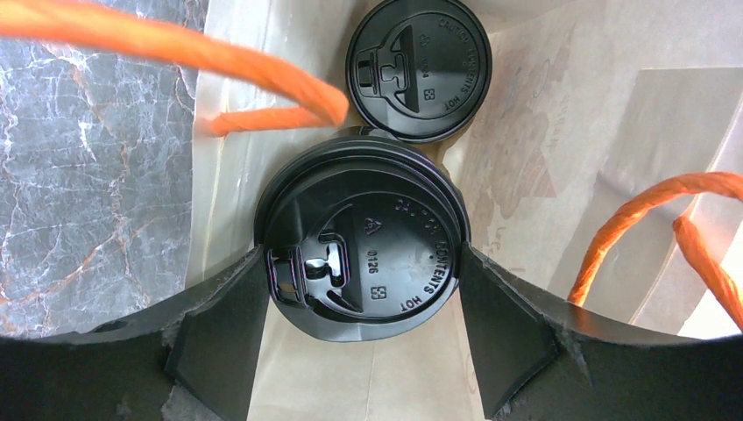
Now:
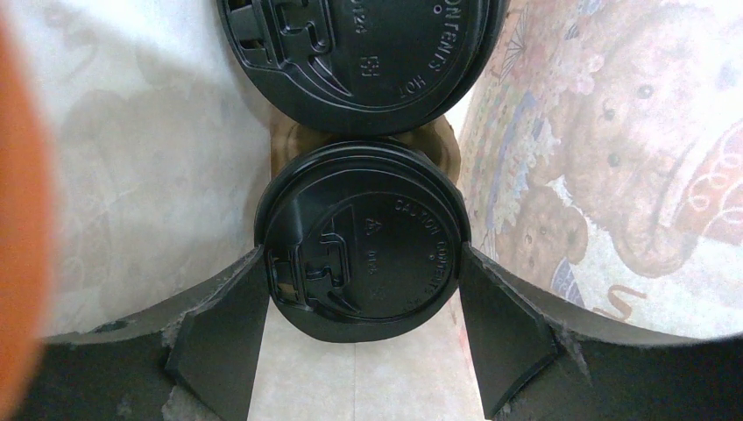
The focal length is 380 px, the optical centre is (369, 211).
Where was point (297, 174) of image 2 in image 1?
moved
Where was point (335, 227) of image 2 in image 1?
moved
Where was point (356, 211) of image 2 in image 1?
moved
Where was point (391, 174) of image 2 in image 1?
moved
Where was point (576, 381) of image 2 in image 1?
on the gripper
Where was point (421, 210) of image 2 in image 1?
moved
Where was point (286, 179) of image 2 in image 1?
moved
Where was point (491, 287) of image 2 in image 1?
on the gripper
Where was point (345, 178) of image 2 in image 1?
moved
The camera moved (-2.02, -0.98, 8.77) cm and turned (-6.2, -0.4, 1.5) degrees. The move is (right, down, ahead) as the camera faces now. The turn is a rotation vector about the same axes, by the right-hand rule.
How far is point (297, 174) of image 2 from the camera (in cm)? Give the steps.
Same point in image 1: it moved, so can't triangulate
Estimated depth ~ 13.7 cm
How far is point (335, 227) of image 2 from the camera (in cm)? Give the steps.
Same point in image 1: it moved, so can't triangulate
Estimated depth ~ 13.8 cm
